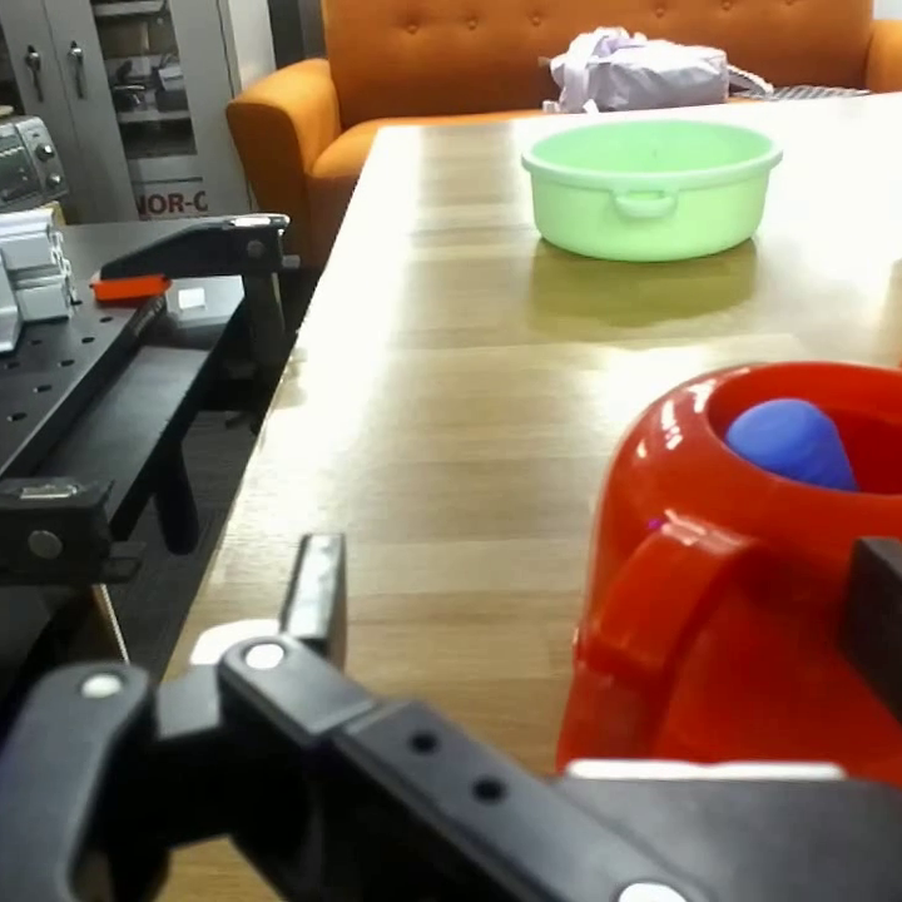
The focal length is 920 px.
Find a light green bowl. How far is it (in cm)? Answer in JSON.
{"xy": [648, 183], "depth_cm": 50.0}
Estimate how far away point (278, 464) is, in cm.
36.1
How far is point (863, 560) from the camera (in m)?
0.153
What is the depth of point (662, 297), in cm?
48.8
